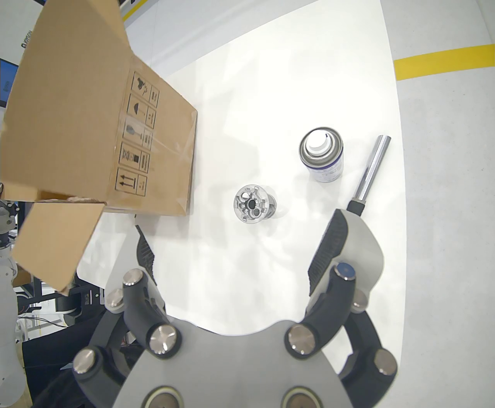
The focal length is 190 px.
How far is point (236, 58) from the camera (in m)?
0.357
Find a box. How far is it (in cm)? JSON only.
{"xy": [97, 127], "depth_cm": 24.5}
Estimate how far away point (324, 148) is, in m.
0.181
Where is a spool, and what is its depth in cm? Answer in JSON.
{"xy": [252, 203], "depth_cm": 27.6}
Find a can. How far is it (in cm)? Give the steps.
Position in the image: (322, 153)
Edges: (299, 154), (343, 154)
Size in the image = 343 - 299 = 44 px
Real size ≈ 4.4 cm
Depth = focal length * real size / size in the image = 190 * 4.4 / 44 = 19.0 cm
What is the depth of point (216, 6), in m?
1.242
